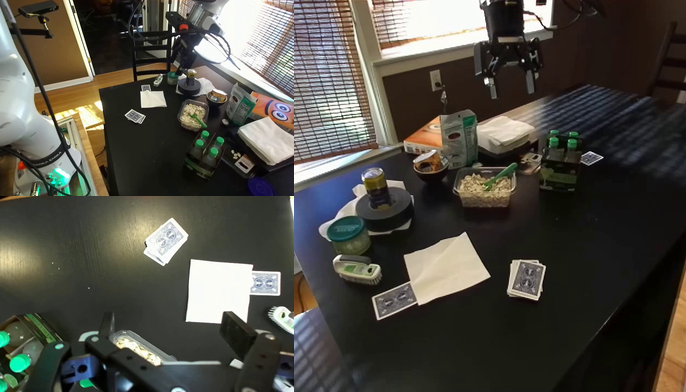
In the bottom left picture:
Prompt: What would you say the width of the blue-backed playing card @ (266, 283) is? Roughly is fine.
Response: ~8 centimetres

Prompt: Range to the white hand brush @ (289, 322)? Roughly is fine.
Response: ~50 centimetres

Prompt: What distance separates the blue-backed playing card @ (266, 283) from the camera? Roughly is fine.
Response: ~53 centimetres

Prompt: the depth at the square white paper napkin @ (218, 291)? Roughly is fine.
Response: ~52 centimetres

